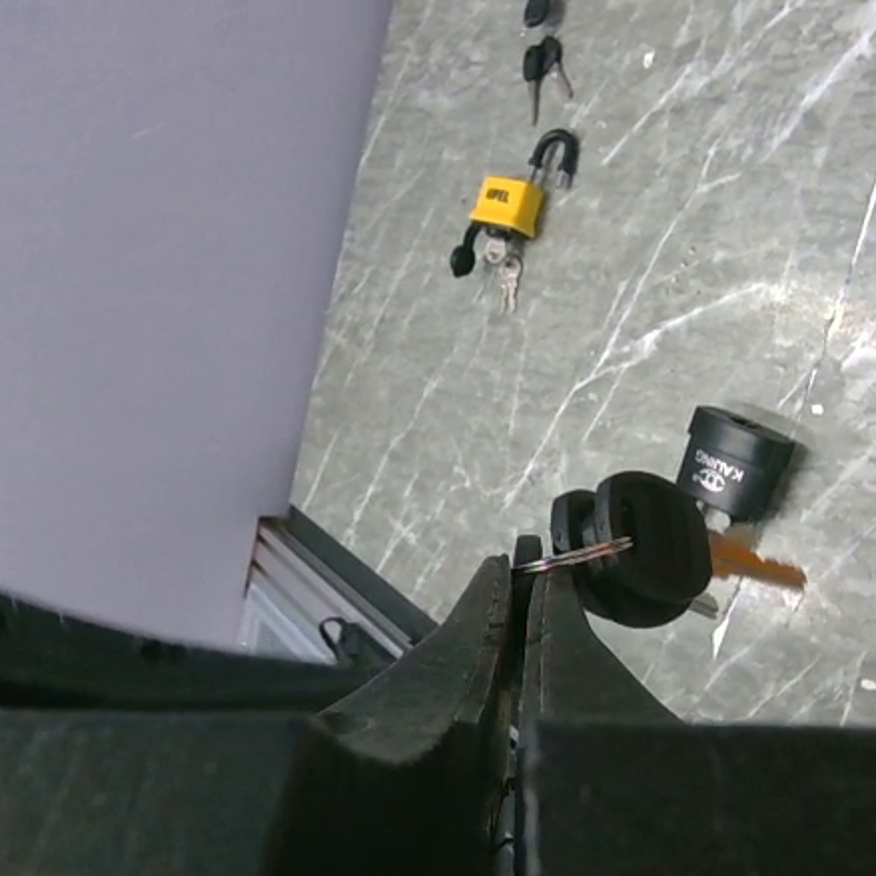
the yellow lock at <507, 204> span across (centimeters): 4.8
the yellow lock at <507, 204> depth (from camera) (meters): 0.549
